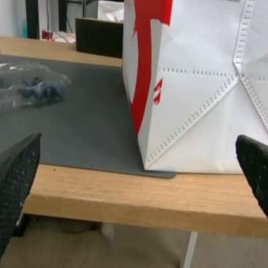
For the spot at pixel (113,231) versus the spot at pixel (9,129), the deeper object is the spot at pixel (113,231).
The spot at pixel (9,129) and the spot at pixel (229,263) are 1.19 meters apart.
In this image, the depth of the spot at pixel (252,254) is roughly 1.26 meters.
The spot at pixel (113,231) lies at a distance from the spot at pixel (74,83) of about 0.86 meters.
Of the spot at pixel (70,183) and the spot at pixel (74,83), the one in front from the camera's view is the spot at pixel (70,183).
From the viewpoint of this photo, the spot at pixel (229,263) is 1.20 meters away.
